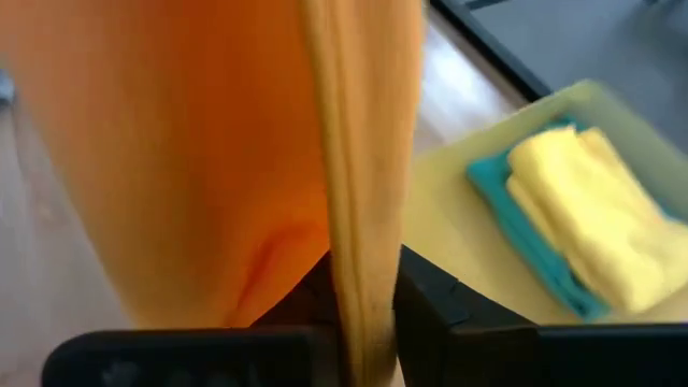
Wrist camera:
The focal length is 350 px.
the teal towel at pixel <488, 171> distance along gripper axis (m): 0.217
the yellow towel at pixel <593, 213> distance along gripper axis (m): 0.158
L/R of the yellow towel at pixel <593, 213> w.r.t. gripper: right
the teal towel at pixel <488, 171> left-right relation to gripper: right
